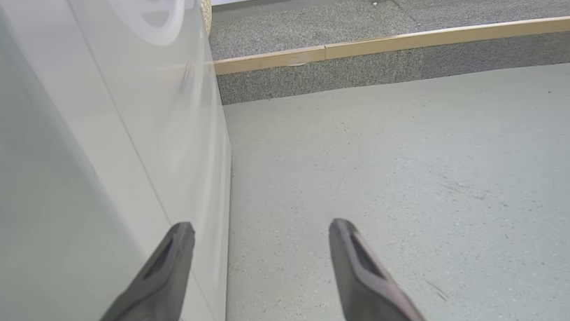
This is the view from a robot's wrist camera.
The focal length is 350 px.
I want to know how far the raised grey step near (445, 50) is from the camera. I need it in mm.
861 mm

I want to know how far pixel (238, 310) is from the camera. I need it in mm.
463 mm

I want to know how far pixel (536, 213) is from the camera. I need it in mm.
564 mm

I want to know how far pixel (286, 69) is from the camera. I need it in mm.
836 mm

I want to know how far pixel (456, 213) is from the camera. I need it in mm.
576 mm

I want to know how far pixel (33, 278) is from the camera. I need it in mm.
212 mm

